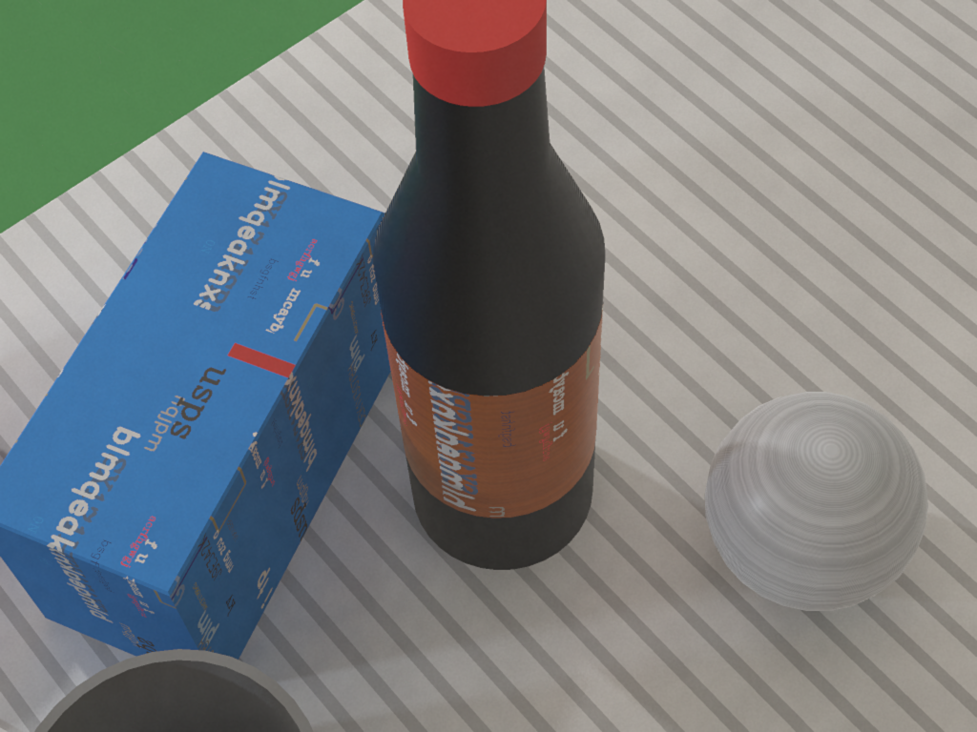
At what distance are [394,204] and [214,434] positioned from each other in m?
0.10

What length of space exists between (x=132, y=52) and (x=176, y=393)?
4.675ft

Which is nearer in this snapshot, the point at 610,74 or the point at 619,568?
the point at 619,568

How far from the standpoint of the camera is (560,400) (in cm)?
43.1

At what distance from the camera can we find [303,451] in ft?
1.62

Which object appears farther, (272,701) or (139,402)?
(139,402)

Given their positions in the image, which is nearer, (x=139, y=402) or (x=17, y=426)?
(x=139, y=402)

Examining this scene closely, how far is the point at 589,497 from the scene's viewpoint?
51.5 centimetres

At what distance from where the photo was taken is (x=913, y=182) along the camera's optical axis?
589 mm

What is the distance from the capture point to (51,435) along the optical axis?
45.6 centimetres

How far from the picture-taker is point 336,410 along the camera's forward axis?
20.15 inches

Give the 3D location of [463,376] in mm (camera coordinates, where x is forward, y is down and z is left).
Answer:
(410, 3, 6)

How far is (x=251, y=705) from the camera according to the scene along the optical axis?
44.2 cm

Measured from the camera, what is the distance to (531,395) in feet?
1.38

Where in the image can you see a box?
[199,416]

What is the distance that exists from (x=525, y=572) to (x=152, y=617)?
123 millimetres

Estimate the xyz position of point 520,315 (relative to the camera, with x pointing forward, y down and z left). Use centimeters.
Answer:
(39.1, -1.2, -0.8)

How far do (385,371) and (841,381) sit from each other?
156mm
